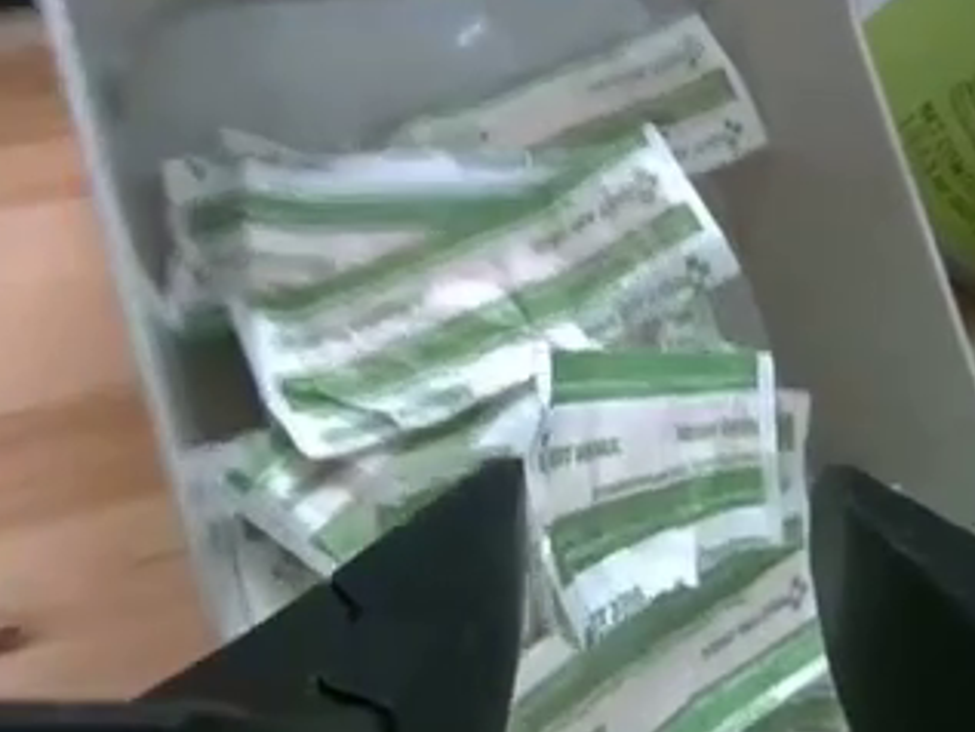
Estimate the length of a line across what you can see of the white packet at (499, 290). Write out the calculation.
Physical size ~ 8.5 cm
Opposite edges: (262, 397), (700, 201)
Size in the image = sqrt((700 - 262)**2 + (397 - 201)**2) = 480 px
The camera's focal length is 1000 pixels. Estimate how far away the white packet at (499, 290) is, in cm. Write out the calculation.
Depth = focal length * physical size / size in the image = 1000 * 8.5 / 480 = 17.7 cm
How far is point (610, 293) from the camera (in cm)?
18.0
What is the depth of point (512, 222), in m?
0.188
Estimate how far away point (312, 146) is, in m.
0.192
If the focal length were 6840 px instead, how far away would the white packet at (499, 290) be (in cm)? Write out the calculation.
Depth = focal length * physical size / size in the image = 6840 * 8.5 / 480 = 121.1 cm
